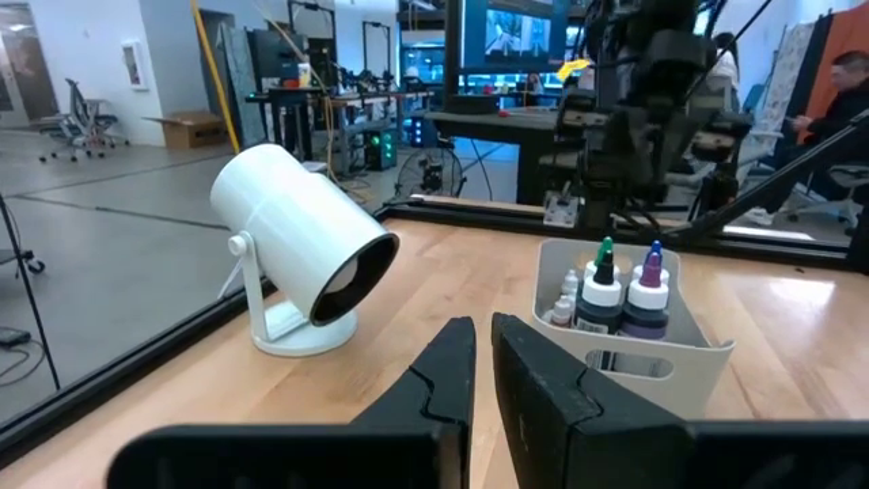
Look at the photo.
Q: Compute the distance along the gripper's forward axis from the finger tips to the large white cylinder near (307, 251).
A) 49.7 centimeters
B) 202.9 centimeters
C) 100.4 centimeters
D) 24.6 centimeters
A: D
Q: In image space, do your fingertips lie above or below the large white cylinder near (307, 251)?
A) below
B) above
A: A
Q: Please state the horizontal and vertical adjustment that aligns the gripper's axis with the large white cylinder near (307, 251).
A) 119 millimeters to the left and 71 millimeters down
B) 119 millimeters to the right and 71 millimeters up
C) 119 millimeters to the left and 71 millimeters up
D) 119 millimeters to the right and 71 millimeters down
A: A
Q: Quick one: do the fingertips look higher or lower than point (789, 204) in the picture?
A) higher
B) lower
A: B
